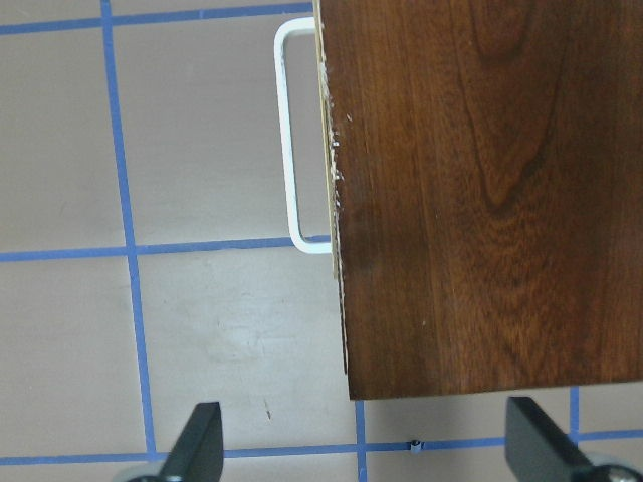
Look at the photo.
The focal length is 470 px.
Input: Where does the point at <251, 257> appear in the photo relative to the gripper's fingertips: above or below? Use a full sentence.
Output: The point at <251, 257> appears above the gripper's fingertips in the photo.
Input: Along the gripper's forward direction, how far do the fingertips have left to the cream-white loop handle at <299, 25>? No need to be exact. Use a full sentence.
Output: Only counting the approach direction, the cream-white loop handle at <299, 25> is forward of the fingertip plane by 191 millimeters.
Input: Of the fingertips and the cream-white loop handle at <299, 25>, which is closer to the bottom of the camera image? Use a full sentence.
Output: The fingertips are closer to the bottom edge than the cream-white loop handle at <299, 25>.
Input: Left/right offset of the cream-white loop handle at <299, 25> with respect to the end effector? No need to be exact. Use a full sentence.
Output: The side-to-side move that centers the gripper on the cream-white loop handle at <299, 25> is 31 millimeters left.
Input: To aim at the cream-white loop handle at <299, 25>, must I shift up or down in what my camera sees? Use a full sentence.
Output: To point right at the cream-white loop handle at <299, 25>, the image-frame shift for the gripper is up.
